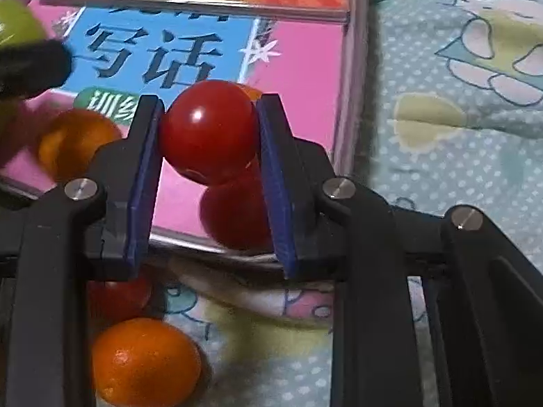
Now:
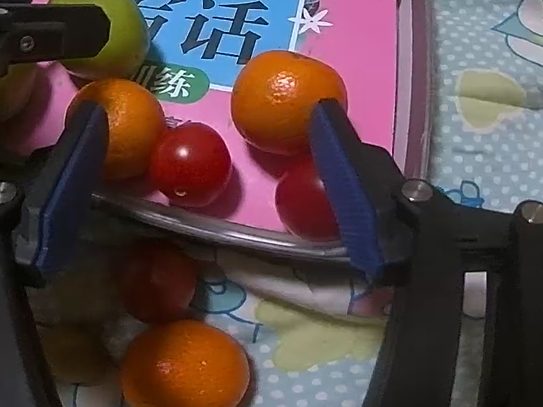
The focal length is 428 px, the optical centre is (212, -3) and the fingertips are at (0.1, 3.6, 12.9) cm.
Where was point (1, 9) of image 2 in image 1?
out of view
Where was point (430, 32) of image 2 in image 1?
[369, 59]
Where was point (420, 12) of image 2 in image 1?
[359, 40]
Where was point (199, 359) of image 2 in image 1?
[151, 350]
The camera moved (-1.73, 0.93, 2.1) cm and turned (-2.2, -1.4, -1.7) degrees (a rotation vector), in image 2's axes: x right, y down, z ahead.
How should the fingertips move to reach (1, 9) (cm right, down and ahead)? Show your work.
Match in image 1: out of view, so can't triangulate
Depth by eye ~ 11.6 cm
Right of the camera ~ -6.3 cm
Down from the camera ~ 0.3 cm
Offset = (right, down, depth) - fingertips = (-6.3, 0.3, 11.6) - (0.1, 3.6, 12.9) = (-6.4, -3.3, -1.3) cm
If I closed now, would that point be between the fingertips? no
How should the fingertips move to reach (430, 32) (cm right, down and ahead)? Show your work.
Match in image 1: (369, 59)
Lens distortion: too large to triangulate
Depth by eye ~ 15.0 cm
Right of the camera ~ 8.5 cm
Down from the camera ~ 1.4 cm
Offset = (right, down, depth) - fingertips = (8.5, 1.4, 15.0) - (0.1, 3.6, 12.9) = (8.4, -2.2, 2.1) cm
If I closed now, would that point be between the fingertips? no
